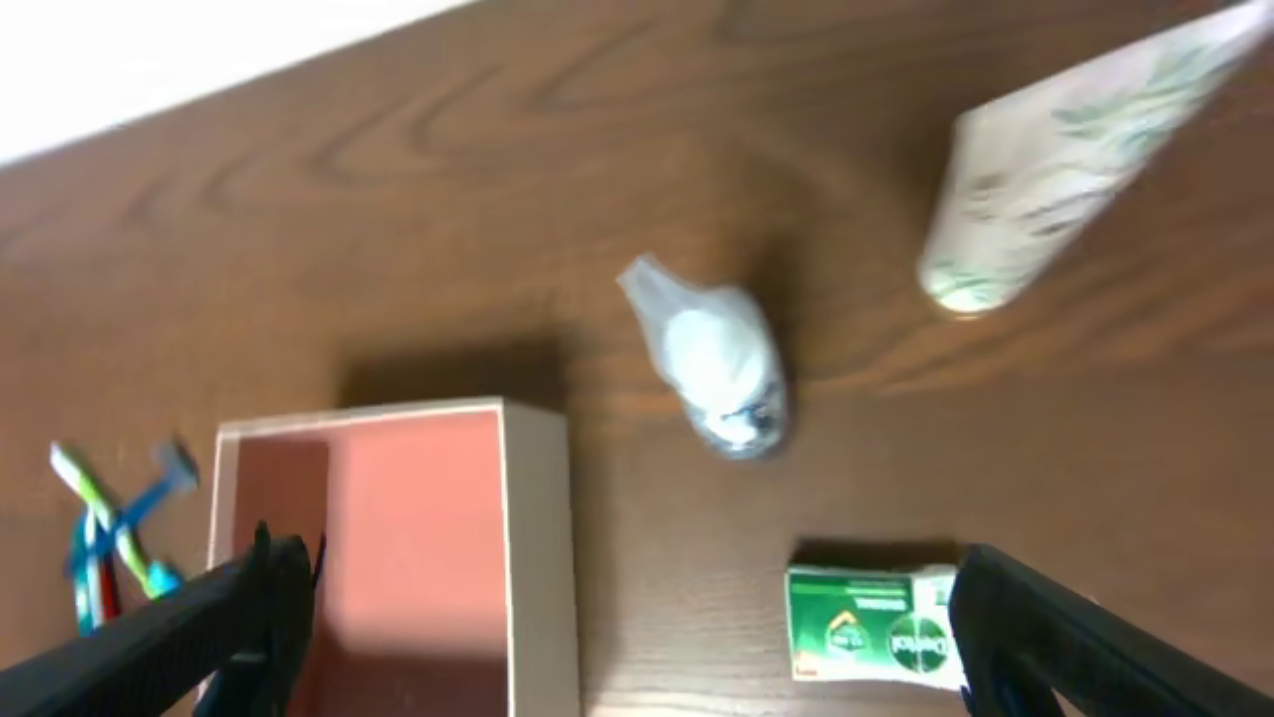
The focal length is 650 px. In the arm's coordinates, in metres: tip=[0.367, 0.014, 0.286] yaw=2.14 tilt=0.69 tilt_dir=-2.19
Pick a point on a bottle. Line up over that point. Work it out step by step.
Bottle: pixel (705, 329)
Spot straight below the gripper: (786, 516)
Gap right in the picture ~ -0.013 m
Gap up in the picture ~ 0.072 m
Picture right, in the arm's axes = (cos(yaw), sin(yaw)) = (cos(2.14), sin(2.14)) = (-0.539, 0.842)
Picture up, in the arm's axes = (-sin(yaw), cos(yaw)) = (-0.842, -0.539)
Move = gap right * picture right + gap up * picture up = -0.013 * (-0.539, 0.842) + 0.072 * (-0.842, -0.539) = (-0.054, -0.050) m
Target = tip + move = (0.367, 0.014) + (-0.054, -0.050) = (0.313, -0.036) m
Length of the move = sqrt((-0.054)**2 + (-0.050)**2) = 0.074 m
Lined up to begin with (within 0.02 m)? 0.074 >= 0.02, so no
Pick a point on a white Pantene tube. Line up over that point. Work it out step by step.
White Pantene tube: pixel (1060, 142)
Spot straight below the gripper: (786, 516)
Gap right in the picture ~ 0.100 m
Gap up in the picture ~ 0.117 m
Picture right, in the arm's axes = (cos(yaw), sin(yaw)) = (cos(2.14), sin(2.14)) = (-0.539, 0.842)
Picture up, in the arm's axes = (-sin(yaw), cos(yaw)) = (-0.842, -0.539)
Move = gap right * picture right + gap up * picture up = 0.100 * (-0.539, 0.842) + 0.117 * (-0.842, -0.539) = (-0.152, 0.021) m
Target = tip + move = (0.367, 0.014) + (-0.152, 0.021) = (0.215, 0.035) m
Length of the move = sqrt((-0.152)**2 + 0.021**2) = 0.153 m
Lined up to begin with (within 0.02 m)? 0.153 >= 0.02, so no
